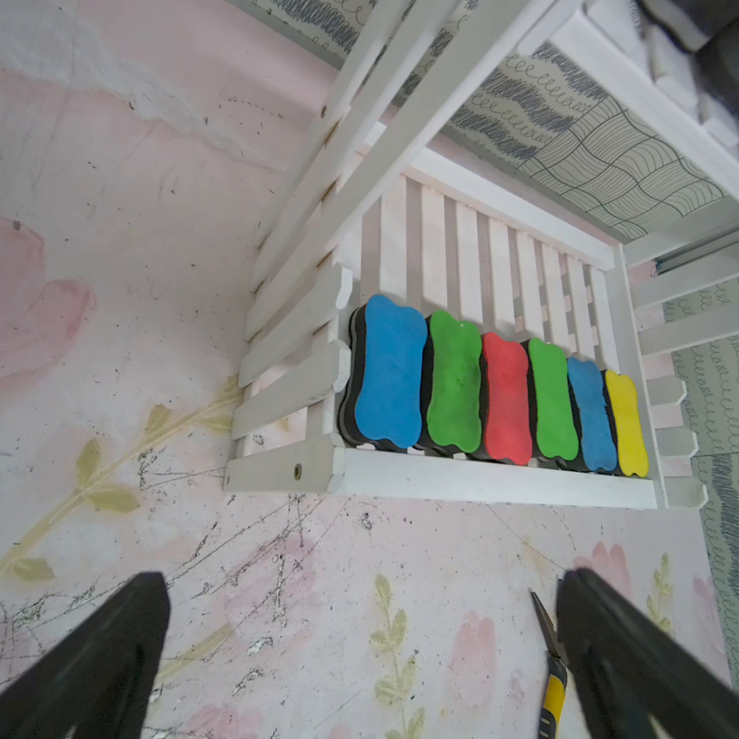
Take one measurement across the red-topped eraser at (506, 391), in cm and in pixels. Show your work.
Actual size ≈ 6.8 cm
Edge pixels: (502, 460), (510, 342)
Size in pixels = √((510 - 502)² + (460 - 342)²) = 118 px
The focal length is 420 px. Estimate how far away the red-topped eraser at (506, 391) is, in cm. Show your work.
Distance from the camera = focal length · actual size / size in pixels = 420 · 6.8 / 118 = 24.2 cm
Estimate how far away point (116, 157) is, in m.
0.314
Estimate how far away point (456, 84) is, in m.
0.122
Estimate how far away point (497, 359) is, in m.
0.245
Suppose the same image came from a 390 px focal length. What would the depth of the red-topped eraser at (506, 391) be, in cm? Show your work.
Distance from the camera = focal length · actual size / size in pixels = 390 · 6.8 / 118 = 22.5 cm
